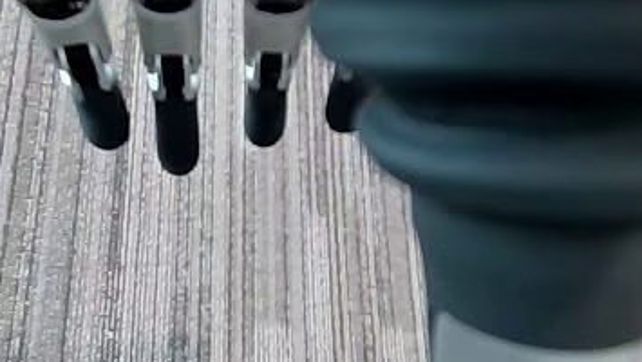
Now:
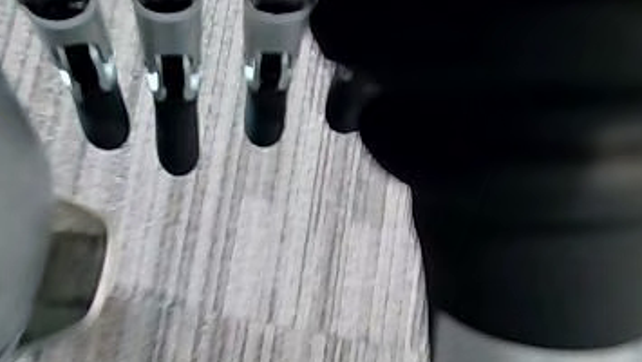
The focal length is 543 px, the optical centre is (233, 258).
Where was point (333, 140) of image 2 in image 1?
[342, 240]
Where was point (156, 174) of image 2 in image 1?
[151, 318]
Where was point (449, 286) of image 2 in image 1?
on the gripper
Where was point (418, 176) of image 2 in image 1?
on the gripper
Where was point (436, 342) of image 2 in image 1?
on the gripper
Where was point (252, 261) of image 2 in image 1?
out of view
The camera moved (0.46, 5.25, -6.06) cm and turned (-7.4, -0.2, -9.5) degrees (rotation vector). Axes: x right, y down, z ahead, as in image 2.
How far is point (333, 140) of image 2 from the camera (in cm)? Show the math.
In image 1: (342, 240)
Lens distortion: small
With the camera's turn undone = (342, 240) rotated by (7.4, 0.2, 9.5) degrees = (352, 188)
Shift in y = 188 - 140 = 48 px
Pixels from centre = 188 - 258 = -70 px
Depth = (focal length · move down - pixels from centre · move ahead) / shift = (543 · 5.25 - (-70) · (-6.06)) / 48 = (2850.75 - 424.2) / 48 = 2426.55 / 48 = 50.6 cm
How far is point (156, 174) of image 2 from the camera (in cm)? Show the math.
In image 1: (151, 318)
Lens distortion: small
With the camera's turn undone = (151, 318) rotated by (7.4, 0.2, 9.5) degrees = (150, 234)
Shift in y = 234 - 174 = 60 px
Pixels from centre = 234 - 258 = -24 px
Depth = (focal length · move down - pixels from centre · move ahead) / shift = (543 · 5.25 - (-24) · (-6.06)) / 60 = (2850.75 - 145.44) / 60 = 2705.31 / 60 = 45.1 cm
